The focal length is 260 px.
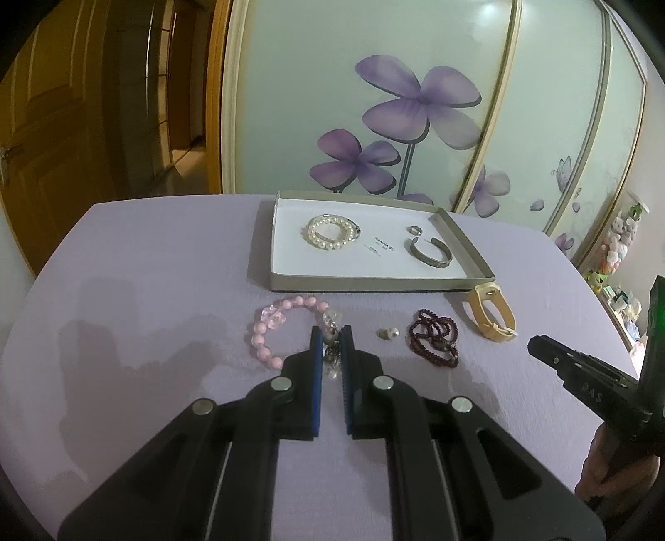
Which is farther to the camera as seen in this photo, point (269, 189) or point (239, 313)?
point (269, 189)

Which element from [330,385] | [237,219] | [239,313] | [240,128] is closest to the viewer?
[330,385]

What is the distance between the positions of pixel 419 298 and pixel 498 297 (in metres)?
0.113

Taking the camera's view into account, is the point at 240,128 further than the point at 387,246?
Yes

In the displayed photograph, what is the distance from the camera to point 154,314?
0.697 feet

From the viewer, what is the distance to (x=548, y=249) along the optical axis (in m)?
0.496

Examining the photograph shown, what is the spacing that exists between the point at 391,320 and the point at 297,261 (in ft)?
0.421

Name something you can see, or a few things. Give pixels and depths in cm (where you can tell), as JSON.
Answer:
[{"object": "dark red bead string", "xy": [434, 343]}, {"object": "pearl bracelet", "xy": [331, 232]}, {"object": "loose pearl earring", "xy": [387, 333], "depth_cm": 24.0}, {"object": "small dangling crystal earring", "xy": [331, 354]}, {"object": "beige watch", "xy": [493, 316]}, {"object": "flowered wardrobe door", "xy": [416, 104], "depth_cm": 60.3}]

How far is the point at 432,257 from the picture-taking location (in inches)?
13.99

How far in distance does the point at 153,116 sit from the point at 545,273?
2743 mm

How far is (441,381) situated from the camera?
21.2 cm

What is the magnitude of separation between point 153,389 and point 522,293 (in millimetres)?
501

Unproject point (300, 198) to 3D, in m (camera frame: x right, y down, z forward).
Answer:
(-0.049, -0.115, 0.389)

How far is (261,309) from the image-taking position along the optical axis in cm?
24.4

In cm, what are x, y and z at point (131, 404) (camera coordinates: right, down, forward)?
(-16.9, 11.2, 14.3)

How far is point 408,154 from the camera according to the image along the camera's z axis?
0.720 m

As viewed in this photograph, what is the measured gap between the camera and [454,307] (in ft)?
0.944

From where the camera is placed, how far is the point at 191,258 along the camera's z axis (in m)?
0.278
